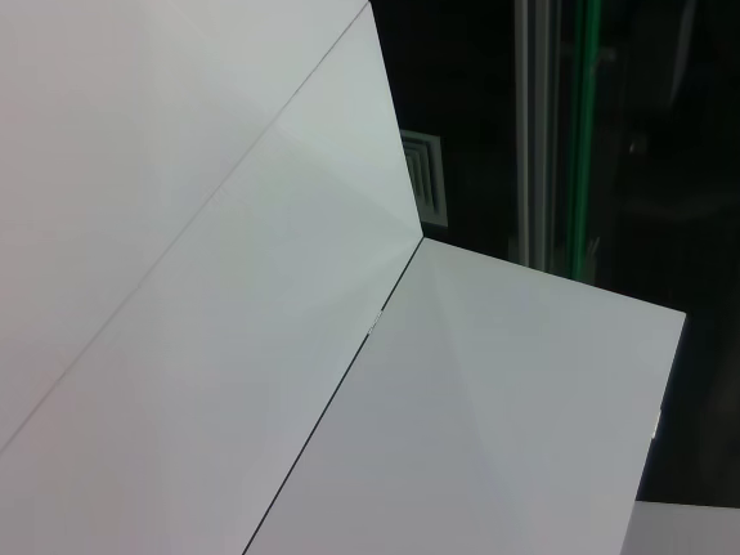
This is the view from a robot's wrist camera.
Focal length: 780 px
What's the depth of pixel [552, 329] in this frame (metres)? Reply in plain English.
The camera sees pixel [552, 329] at a depth of 1.073 m.
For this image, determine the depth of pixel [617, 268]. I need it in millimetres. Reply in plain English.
From the viewpoint of this photo, pixel [617, 268] is 3353 mm away.
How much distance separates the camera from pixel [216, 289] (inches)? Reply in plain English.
The camera sees pixel [216, 289] at a depth of 30.1 in.
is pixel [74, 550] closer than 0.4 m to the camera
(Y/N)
N
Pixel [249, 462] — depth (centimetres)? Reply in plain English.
Along the camera's viewing axis, pixel [249, 462] is 88.1 cm out.
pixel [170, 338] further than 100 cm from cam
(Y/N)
N
